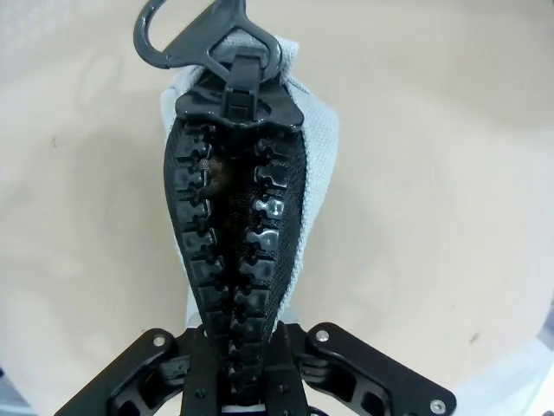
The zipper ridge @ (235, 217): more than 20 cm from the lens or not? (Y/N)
N.
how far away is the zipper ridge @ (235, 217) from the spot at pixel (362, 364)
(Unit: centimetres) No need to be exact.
6
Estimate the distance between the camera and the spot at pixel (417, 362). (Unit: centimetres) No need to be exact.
21
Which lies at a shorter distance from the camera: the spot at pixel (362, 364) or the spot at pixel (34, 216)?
spot at pixel (362, 364)
